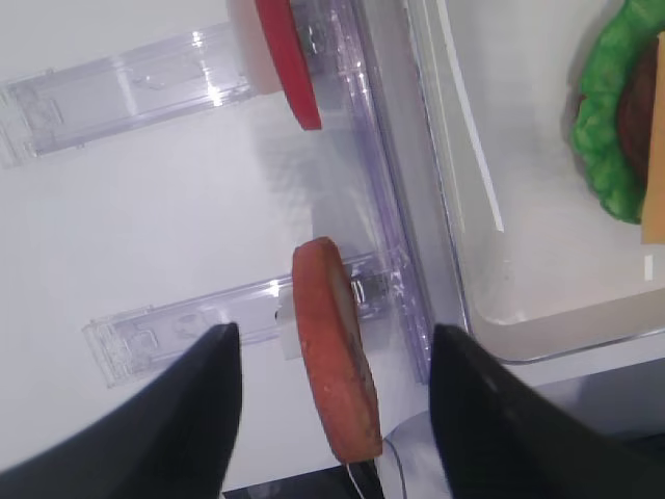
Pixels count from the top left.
From the camera, how far is the spot at pixel (x=496, y=38)?
[A] 0.240 m
[B] 0.434 m
=> [A]
Does the gap between the lens and the spot at pixel (x=273, y=387) exceed 0.2 m?
[A] Yes
[B] No
=> [A]
The spot at pixel (x=473, y=469) and the spot at pixel (x=549, y=255): which one is nearer to the camera?
[A] the spot at pixel (x=473, y=469)
[B] the spot at pixel (x=549, y=255)
=> [A]
